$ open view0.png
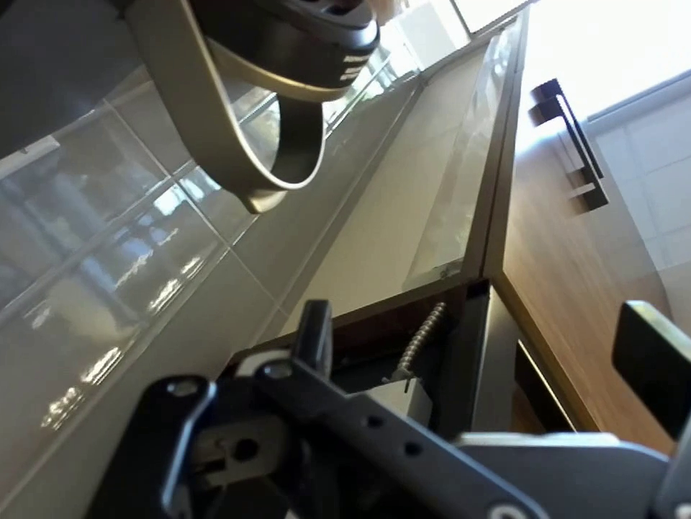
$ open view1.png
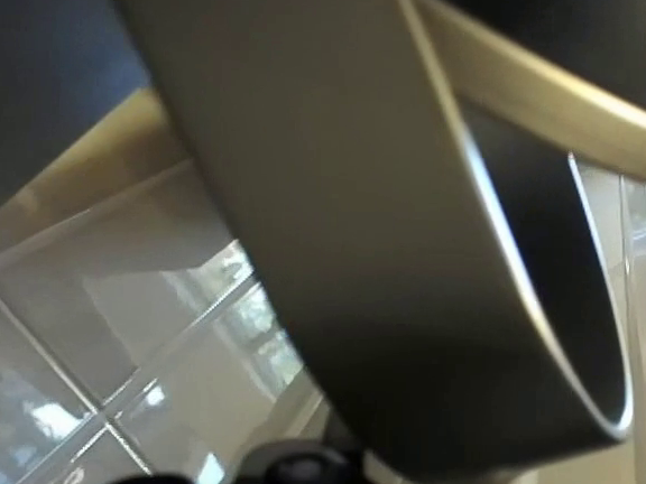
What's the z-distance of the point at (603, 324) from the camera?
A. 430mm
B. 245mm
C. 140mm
C

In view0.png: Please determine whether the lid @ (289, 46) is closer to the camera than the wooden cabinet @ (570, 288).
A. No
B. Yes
B

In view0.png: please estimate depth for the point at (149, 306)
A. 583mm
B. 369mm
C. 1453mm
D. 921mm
A

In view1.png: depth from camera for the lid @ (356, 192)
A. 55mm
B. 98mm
B

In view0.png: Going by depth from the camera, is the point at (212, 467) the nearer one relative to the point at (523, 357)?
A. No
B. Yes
B

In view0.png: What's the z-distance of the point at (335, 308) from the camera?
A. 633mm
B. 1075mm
A

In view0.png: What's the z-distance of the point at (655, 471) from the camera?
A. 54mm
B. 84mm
B

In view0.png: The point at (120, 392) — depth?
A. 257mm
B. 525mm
B

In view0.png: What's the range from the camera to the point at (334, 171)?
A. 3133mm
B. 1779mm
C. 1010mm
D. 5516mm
C

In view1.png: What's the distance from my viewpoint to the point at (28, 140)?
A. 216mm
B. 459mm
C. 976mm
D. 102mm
A

